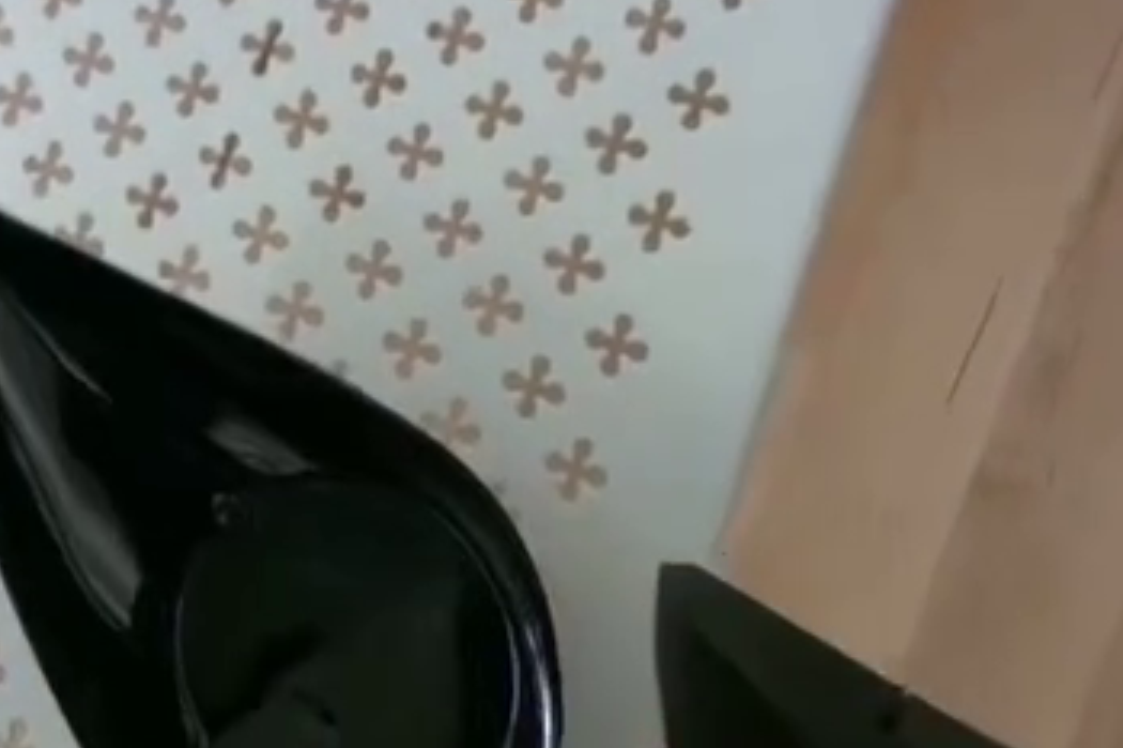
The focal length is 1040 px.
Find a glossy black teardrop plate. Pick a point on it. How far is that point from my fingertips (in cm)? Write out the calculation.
Where the fingertips would meet: at (570, 605), depth ≈ 11.0 cm
Glossy black teardrop plate: at (184, 463), depth ≈ 13.0 cm
Forward = object depth − fingertip depth = 13.0 − 11.0 = 2.0 cm
Right of the fingertips ≈ -4.6 cm
Down from the fingertips ≈ -1.4 cm
Distance = √(forward² + right² + down²) = √(2.0² + (-4.6)² + (-1.4)²) = 5.2 cm
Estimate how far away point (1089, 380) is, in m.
0.264
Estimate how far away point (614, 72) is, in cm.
13.5
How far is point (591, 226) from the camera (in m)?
0.133
